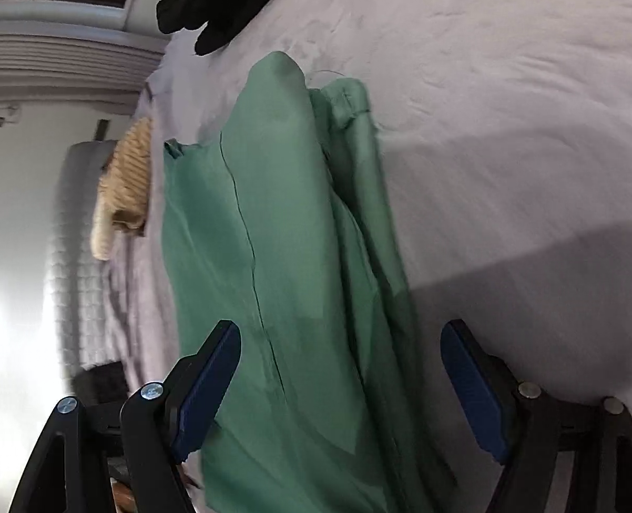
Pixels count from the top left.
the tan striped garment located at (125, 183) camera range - 82.1 cm
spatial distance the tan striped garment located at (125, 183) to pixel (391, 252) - 94.0 cm
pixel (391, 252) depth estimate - 12.3 cm
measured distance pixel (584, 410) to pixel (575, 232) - 4.9 cm
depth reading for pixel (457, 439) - 9.9 cm
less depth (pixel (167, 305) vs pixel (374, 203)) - pixel (374, 203)
